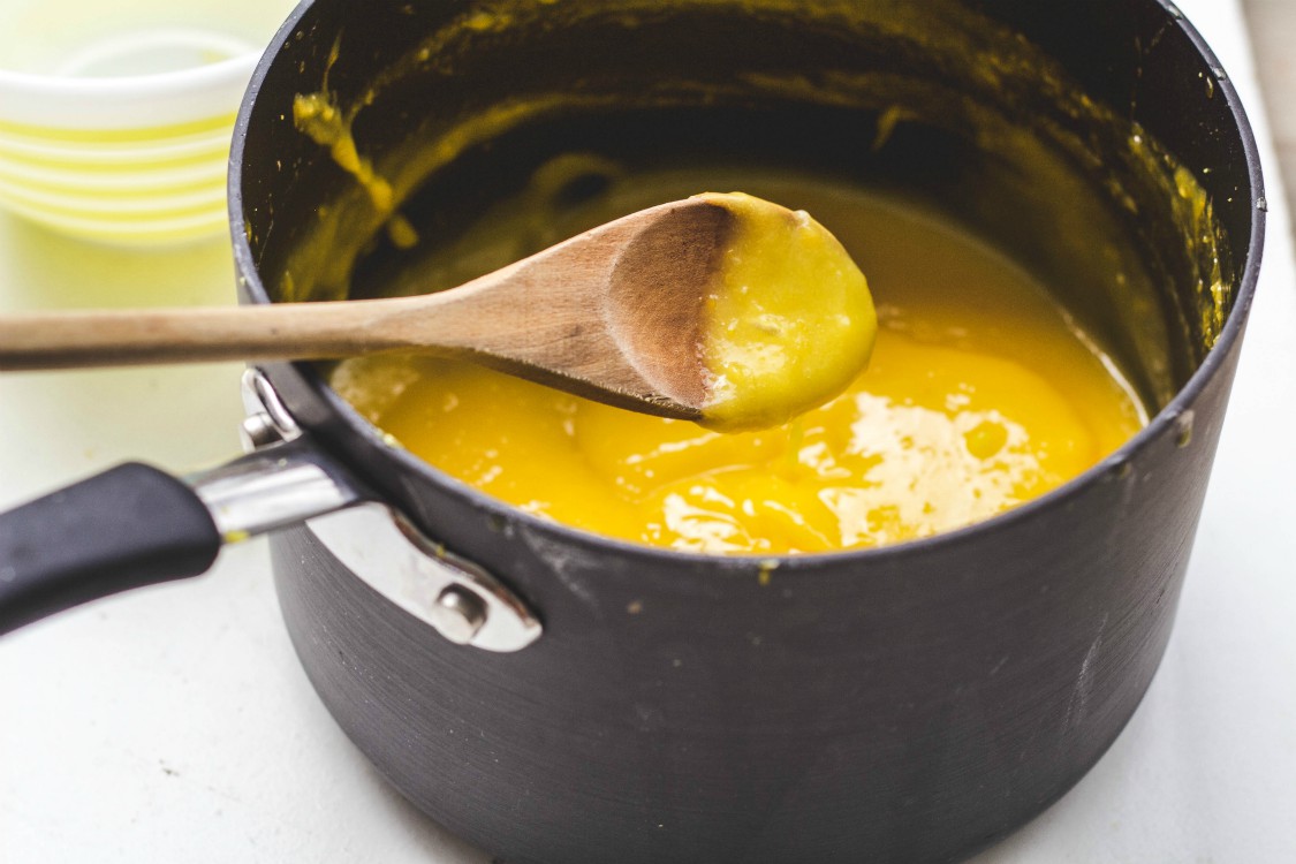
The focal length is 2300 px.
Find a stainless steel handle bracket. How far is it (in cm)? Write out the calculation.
Position in the image: (356, 530)
Edge pixels: (242, 437), (528, 644)
Size in pixels = sqrt((528 - 242)^2 + (644 - 437)^2) = 353 px
Physical size ≈ 6.0 cm
Distance from the camera = focal length * physical size / size in pixels = 2300 * 6.0 / 353 = 39.1 cm
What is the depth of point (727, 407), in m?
0.484
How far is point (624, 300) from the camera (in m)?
0.465
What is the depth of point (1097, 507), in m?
0.388
